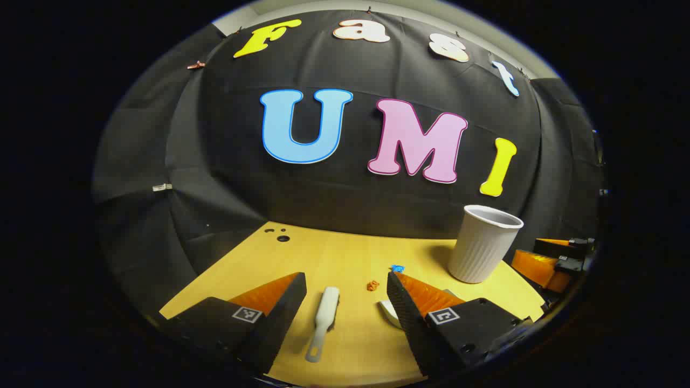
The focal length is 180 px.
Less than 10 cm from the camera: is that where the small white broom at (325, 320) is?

Nope

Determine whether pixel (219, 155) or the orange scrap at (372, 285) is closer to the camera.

The orange scrap at (372, 285)

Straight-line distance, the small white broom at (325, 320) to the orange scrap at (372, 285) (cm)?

20.0 cm

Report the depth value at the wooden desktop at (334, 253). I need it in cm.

57.6 cm

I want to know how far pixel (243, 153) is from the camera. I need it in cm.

56.7 cm

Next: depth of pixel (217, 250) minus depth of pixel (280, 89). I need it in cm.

9.9 cm

